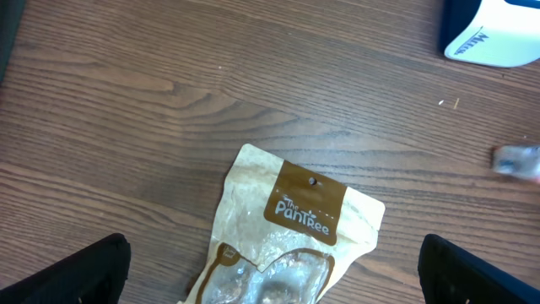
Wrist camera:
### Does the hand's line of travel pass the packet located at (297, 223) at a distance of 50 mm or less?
No.

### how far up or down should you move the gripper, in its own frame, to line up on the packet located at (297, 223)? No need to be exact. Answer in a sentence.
Go 106 mm down.

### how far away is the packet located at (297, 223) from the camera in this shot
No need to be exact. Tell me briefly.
Somewhere near 267 mm.

